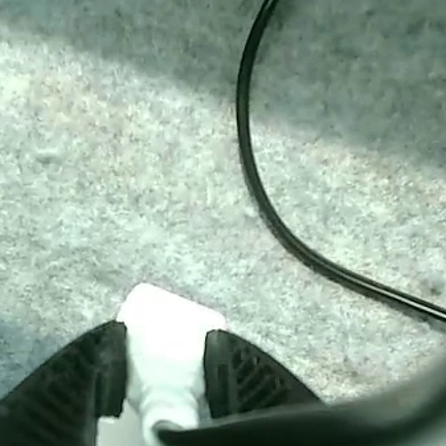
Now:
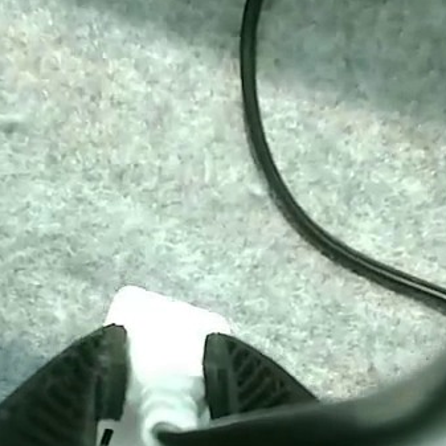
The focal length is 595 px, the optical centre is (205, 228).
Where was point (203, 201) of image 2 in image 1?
[205, 220]
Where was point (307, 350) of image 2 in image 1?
[292, 344]
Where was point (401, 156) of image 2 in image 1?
[369, 184]
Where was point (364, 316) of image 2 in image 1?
[339, 316]
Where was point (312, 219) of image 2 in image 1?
[296, 235]
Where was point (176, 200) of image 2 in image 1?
[183, 219]
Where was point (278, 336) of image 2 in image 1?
[268, 333]
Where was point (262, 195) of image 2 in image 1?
[254, 215]
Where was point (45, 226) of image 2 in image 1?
[75, 241]
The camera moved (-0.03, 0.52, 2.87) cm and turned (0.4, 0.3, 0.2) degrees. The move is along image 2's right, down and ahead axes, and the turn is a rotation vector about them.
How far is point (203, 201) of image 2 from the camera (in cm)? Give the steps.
Same point in image 1: (205, 220)
Lens distortion: small
Without the rotation = (205, 220) rotated by (-0.4, -0.3, -0.2) degrees = (202, 224)
Disparity in y = 224 - 201 = 23 px
Pixels from centre = 224 - 228 = -4 px
Depth = (focal length * move down - pixels from centre * move ahead) / disparity = (595 * 0.52 - (-4) * 2.87) / 23 = (309.4 - (-11.48)) / 23 = 320.88 / 23 = 14.0 cm
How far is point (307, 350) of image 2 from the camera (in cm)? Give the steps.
Same point in image 1: (292, 344)
Lens distortion: small
Without the rotation = (292, 344) rotated by (-0.4, -0.3, -0.2) degrees = (289, 348)
Disparity in x = 289 - 307 = -18 px
Pixels from centre = 289 - 205 = 84 px
Depth = (focal length * move right - pixels from centre * move ahead) / disparity = (595 * (-0.03) - 84 * 2.87) / (-18) = (-17.85 - 241.08) / (-18) = -258.93 / (-18) = 14.4 cm
